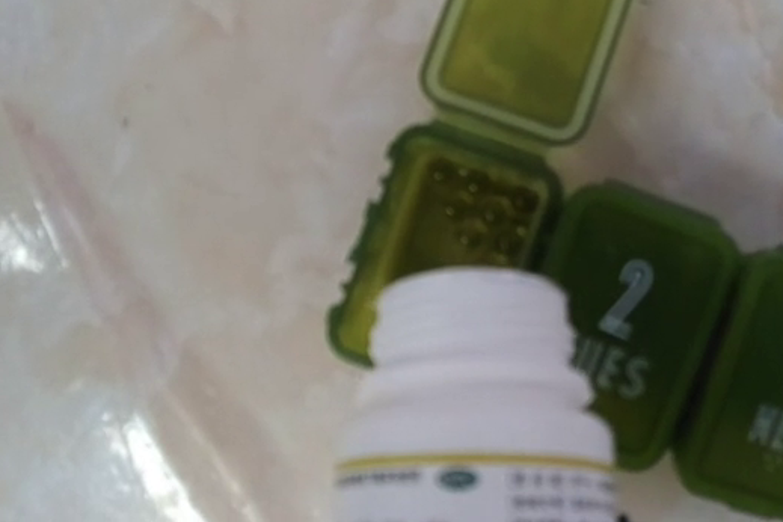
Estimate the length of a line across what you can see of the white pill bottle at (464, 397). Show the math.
Real size: about 2.7 cm
Edge pixels: (356, 397), (592, 397)
Size in the image = 592 - 356 = 236 px
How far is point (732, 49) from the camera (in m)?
0.140
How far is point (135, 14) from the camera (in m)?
0.151
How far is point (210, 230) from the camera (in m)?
0.146
